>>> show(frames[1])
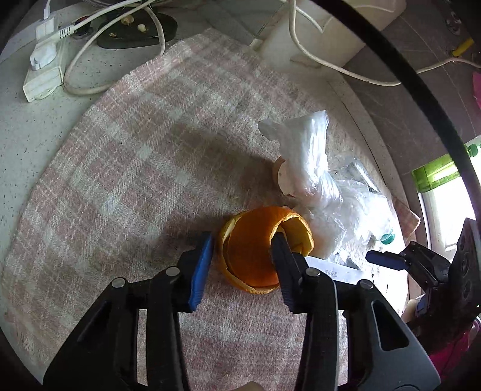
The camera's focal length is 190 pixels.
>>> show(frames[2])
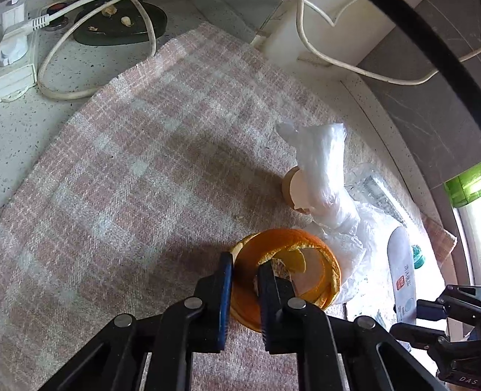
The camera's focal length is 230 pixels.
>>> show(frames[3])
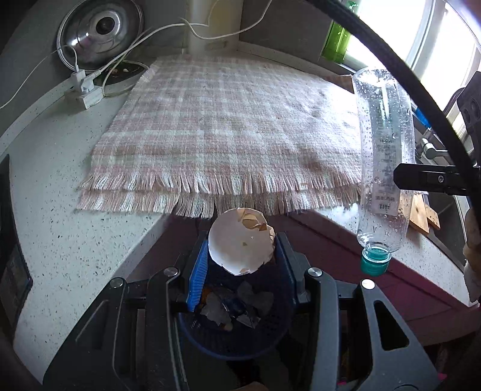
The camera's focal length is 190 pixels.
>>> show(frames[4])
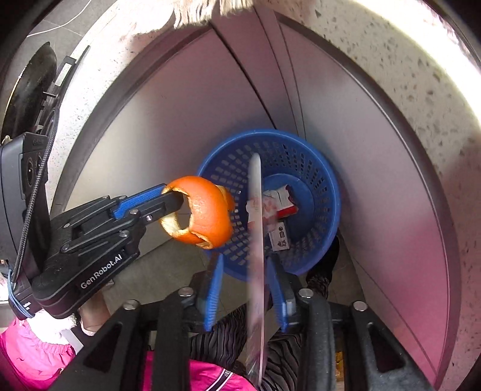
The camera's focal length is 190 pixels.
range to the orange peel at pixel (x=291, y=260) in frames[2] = 125 mm.
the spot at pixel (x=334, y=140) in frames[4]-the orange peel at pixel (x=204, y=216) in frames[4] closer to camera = The orange peel at pixel (x=204, y=216) in frames[4].
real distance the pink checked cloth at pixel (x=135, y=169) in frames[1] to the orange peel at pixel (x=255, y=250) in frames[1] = 104 mm.
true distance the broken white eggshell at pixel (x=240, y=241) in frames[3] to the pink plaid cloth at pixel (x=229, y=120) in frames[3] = 202 mm.
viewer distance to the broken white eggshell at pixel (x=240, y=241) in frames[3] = 112 mm.
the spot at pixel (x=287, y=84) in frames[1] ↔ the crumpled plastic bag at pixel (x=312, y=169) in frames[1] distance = 189 mm.
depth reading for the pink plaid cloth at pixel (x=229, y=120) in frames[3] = 259 mm.
